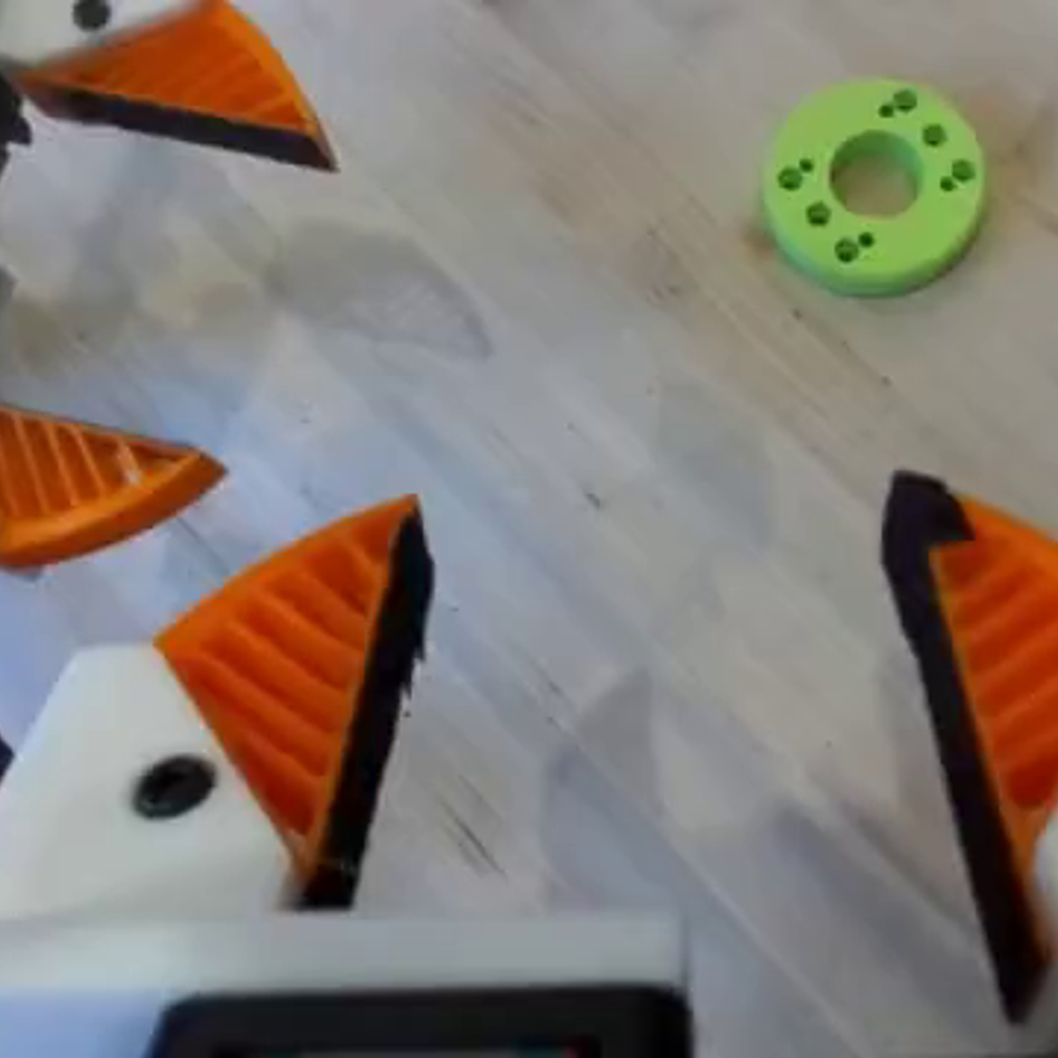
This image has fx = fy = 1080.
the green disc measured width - 86 mm.
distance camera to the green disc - 435 mm.
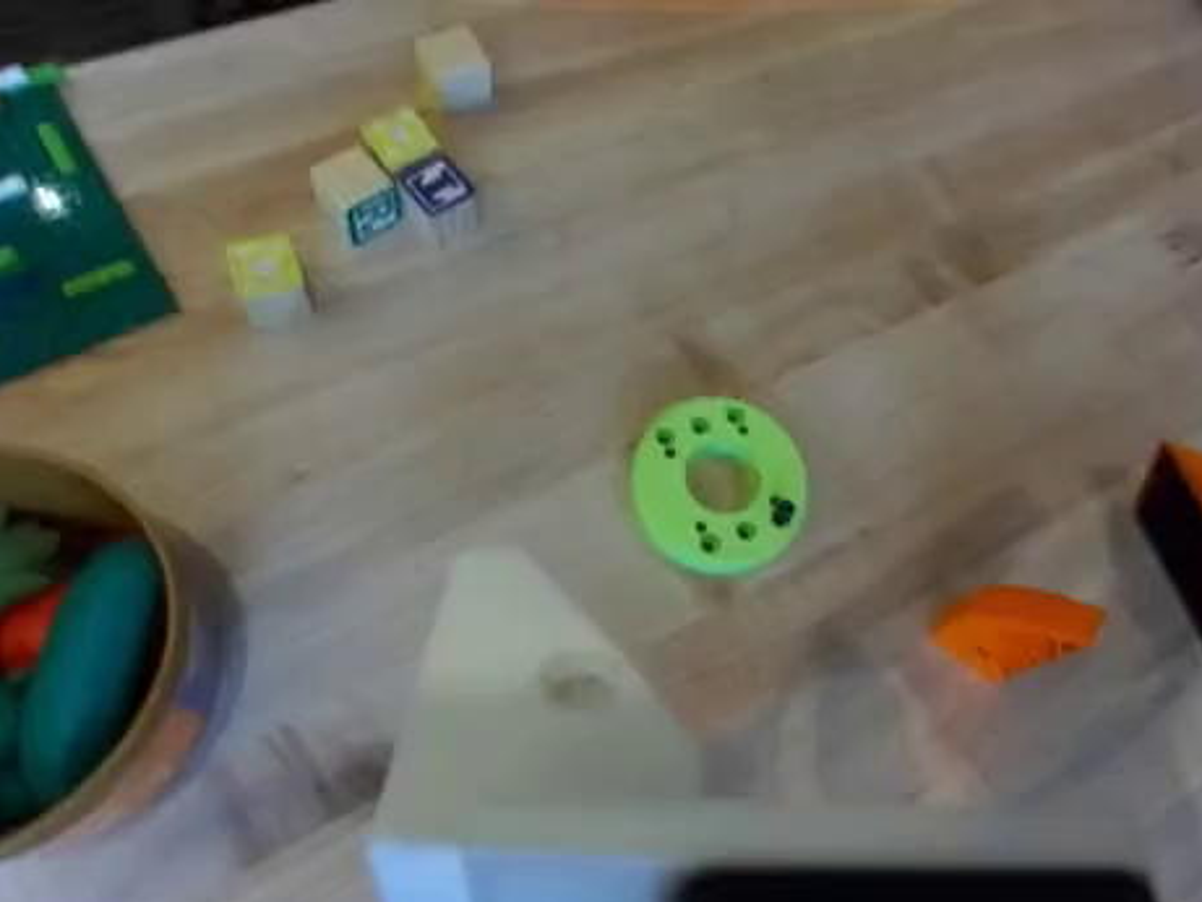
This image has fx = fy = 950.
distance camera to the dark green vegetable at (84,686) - 328 mm.
